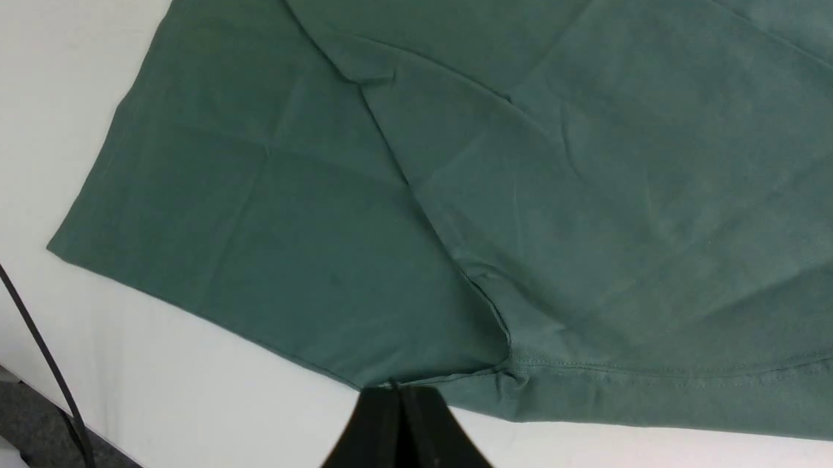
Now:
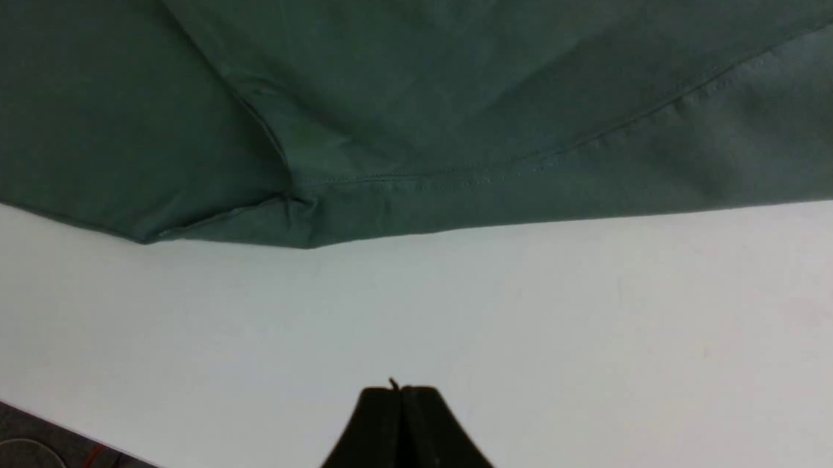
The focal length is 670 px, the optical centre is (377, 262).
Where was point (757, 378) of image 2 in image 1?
out of view
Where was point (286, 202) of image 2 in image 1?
[498, 375]
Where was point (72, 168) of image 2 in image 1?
[309, 318]
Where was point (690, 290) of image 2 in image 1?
out of view
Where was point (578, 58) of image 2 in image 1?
[800, 285]
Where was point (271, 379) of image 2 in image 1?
out of view
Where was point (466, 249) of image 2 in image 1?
[676, 448]
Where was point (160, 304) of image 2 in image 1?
hidden
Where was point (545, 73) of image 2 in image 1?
[766, 294]
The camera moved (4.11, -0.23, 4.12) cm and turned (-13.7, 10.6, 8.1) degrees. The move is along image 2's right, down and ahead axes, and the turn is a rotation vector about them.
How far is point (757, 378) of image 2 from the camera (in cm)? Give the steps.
Match in image 1: out of view, so can't triangulate
Depth ≈ 25.3 cm
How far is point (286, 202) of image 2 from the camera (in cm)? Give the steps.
Match in image 1: (498, 375)
Lens distortion: small
Without the rotation = (498, 375) rotated by (13.7, -10.6, -8.1) degrees = (375, 204)
Parallax in x = 375 − 286 = 89 px
Pixels from centre = 375 − 377 = -2 px
Depth = (focal length × move right − pixels from centre × move ahead) ÷ parallax = (670 × 4.11 − (-2) × 4.12) ÷ 89 = (2753.7 − (-8.24)) ÷ 89 = 2761.94 ÷ 89 = 31.0 cm
